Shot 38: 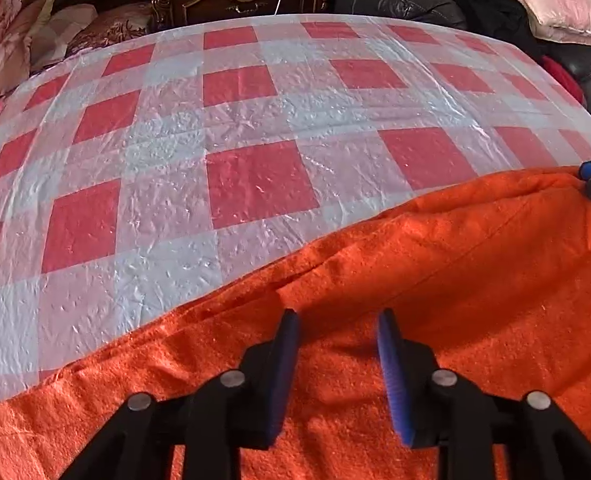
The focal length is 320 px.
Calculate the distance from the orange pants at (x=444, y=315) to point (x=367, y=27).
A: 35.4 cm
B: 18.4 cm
A
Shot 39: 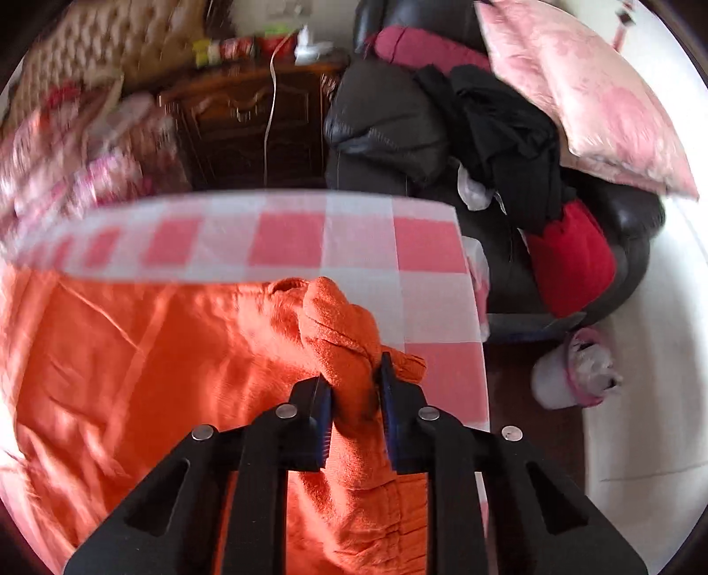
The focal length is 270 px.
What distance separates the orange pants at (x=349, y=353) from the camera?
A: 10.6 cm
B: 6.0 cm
A
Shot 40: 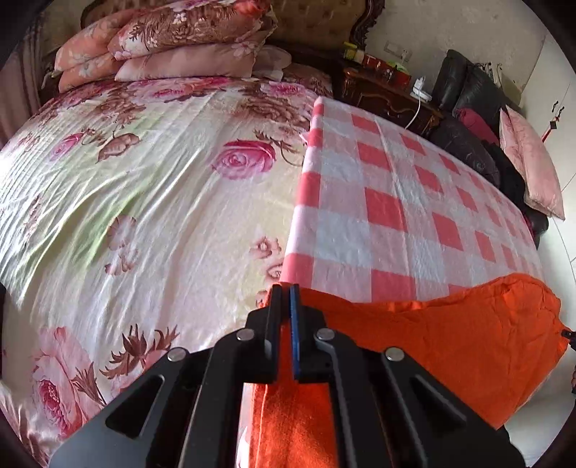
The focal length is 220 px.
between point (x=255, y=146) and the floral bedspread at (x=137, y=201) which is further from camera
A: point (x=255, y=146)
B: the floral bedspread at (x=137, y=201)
A
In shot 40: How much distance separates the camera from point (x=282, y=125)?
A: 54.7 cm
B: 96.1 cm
A
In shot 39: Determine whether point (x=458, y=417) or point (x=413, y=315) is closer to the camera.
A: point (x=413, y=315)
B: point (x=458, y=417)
B
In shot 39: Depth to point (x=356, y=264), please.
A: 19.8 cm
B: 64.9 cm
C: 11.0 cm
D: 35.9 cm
A
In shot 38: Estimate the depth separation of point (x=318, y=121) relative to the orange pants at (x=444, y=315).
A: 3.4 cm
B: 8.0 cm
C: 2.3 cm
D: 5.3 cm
B
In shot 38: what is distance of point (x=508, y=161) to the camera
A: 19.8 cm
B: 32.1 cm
A
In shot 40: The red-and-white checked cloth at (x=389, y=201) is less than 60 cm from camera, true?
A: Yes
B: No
A
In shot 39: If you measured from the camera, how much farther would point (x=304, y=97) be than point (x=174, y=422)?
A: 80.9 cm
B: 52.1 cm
B
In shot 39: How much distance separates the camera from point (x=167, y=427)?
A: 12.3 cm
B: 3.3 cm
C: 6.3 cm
A
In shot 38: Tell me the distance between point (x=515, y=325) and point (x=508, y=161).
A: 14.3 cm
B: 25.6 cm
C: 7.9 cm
A
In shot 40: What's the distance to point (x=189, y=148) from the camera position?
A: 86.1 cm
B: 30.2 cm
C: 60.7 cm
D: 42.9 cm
D
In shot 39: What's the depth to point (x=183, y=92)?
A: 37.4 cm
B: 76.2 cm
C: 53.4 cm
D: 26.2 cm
C
